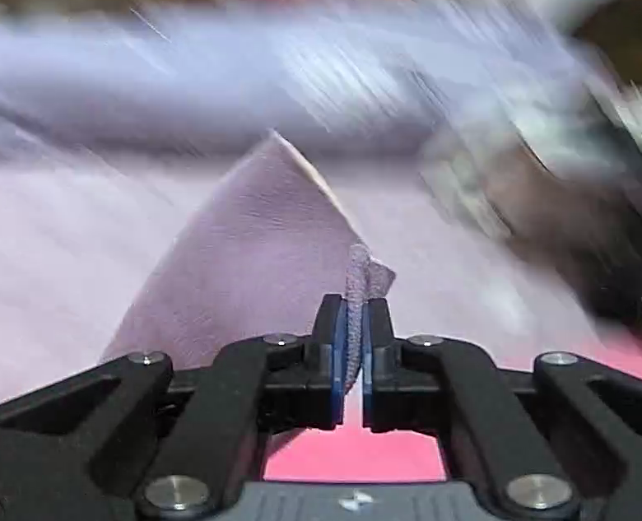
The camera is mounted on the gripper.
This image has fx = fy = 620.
By my estimate, the lavender duvet at (x=112, y=94) is 0.801 m from the camera.
By my estimate, the spot at pixel (x=541, y=132) is 0.767 m from the camera.
By my estimate, the spot at pixel (x=223, y=35) is 0.916 m from the camera.
By my estimate, the spot at pixel (x=140, y=231) is 0.667 m from the camera.
By my estimate, the spot at pixel (x=92, y=361) is 0.472 m from the camera.
By my estimate, the spot at pixel (x=580, y=128) is 0.724 m from the camera.
The direct distance between the spot at pixel (x=580, y=128) and the spot at pixel (x=223, y=35) works out to 0.558 m.
